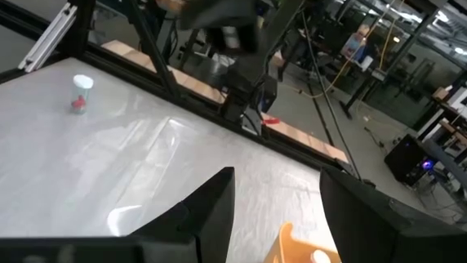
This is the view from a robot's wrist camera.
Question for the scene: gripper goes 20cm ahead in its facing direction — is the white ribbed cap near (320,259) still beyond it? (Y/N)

N

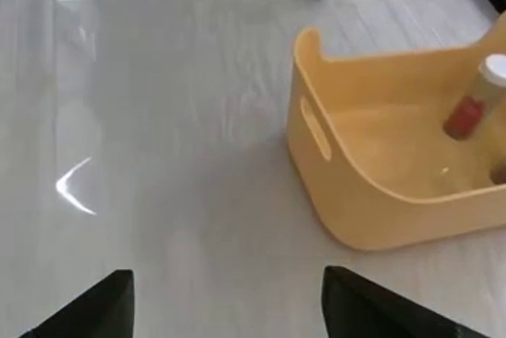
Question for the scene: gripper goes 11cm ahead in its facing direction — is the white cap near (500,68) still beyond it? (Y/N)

Y

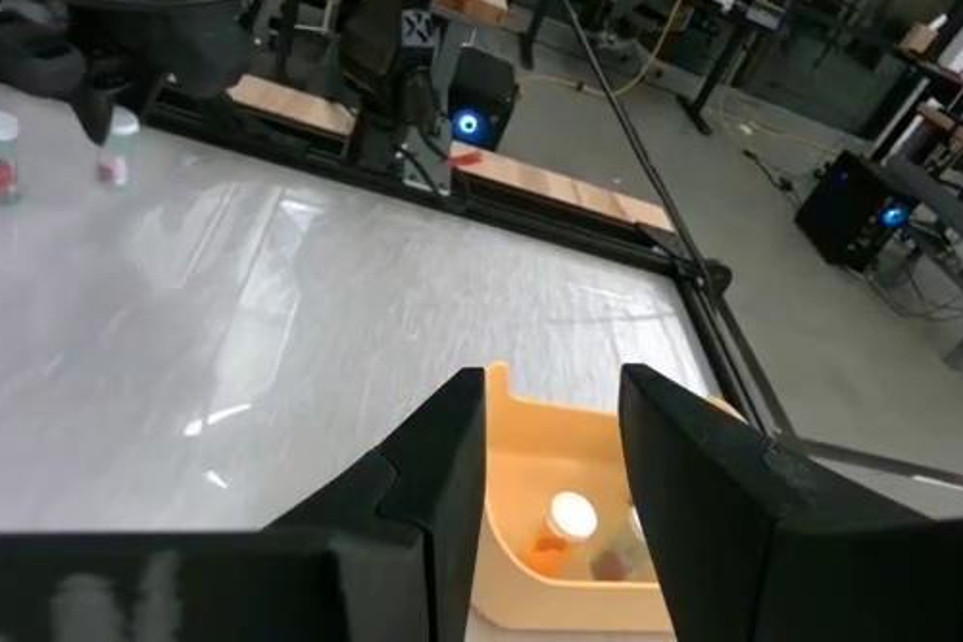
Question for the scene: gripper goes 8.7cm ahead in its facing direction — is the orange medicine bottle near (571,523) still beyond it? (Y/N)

Y

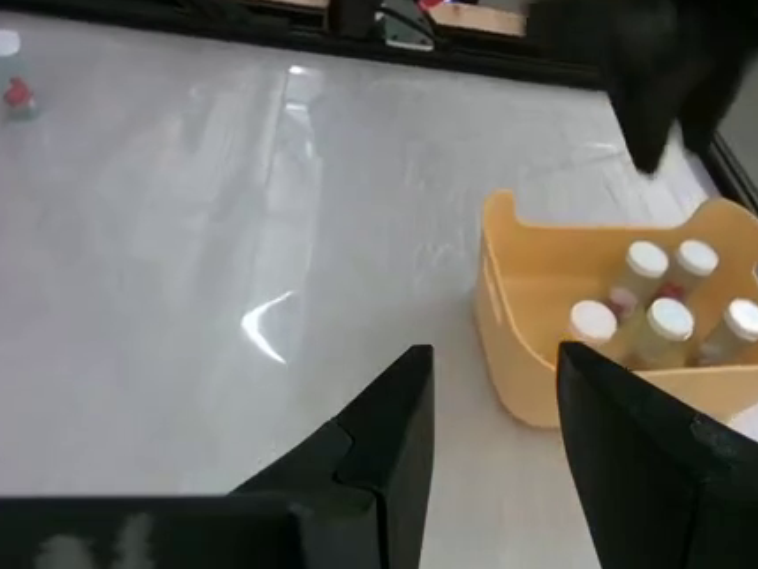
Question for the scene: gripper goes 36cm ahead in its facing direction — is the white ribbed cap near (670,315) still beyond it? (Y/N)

N

